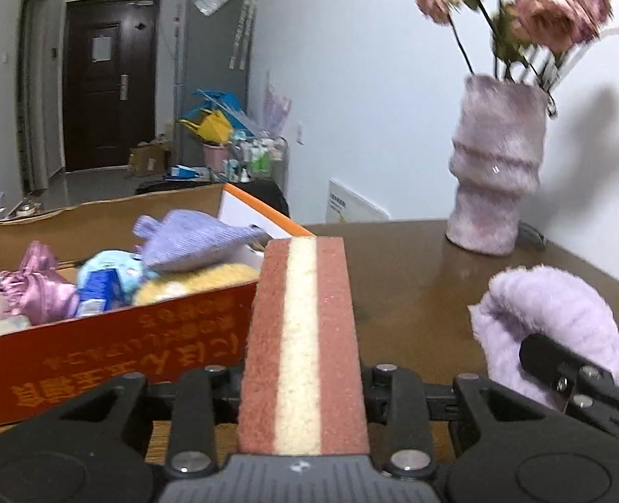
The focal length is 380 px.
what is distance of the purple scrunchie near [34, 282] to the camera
21 centimetres
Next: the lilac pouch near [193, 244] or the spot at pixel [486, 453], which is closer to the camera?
the spot at pixel [486, 453]
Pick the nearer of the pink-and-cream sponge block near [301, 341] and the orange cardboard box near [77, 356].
the pink-and-cream sponge block
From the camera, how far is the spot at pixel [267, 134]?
216 centimetres
